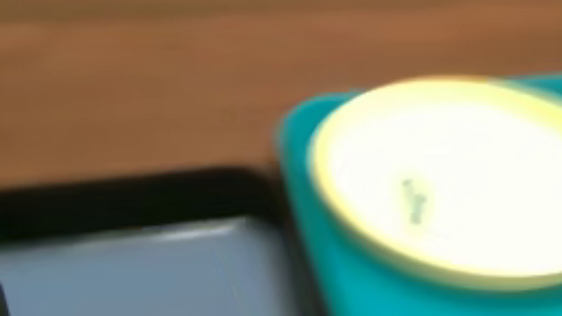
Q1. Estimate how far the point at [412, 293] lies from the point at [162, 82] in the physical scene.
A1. about 25.5 cm

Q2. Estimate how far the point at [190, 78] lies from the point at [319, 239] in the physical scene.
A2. about 20.0 cm

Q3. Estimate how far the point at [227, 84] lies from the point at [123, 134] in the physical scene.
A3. about 8.9 cm

